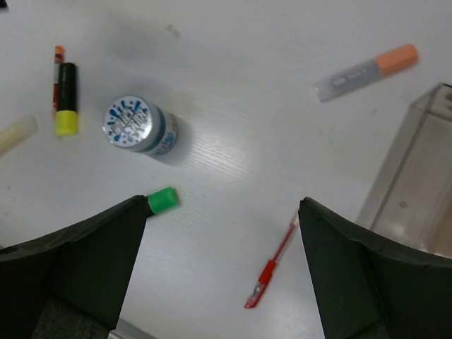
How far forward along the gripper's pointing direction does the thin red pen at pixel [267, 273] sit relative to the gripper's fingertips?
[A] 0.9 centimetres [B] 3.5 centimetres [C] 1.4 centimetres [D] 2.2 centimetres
[B] 3.5 centimetres

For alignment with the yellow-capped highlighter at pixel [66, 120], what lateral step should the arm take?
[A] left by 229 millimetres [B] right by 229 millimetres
[A] left by 229 millimetres

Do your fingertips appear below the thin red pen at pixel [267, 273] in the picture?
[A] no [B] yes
[A] no

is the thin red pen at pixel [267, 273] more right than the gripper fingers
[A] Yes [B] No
[A] Yes

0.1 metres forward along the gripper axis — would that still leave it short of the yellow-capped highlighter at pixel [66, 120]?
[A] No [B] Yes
[B] Yes

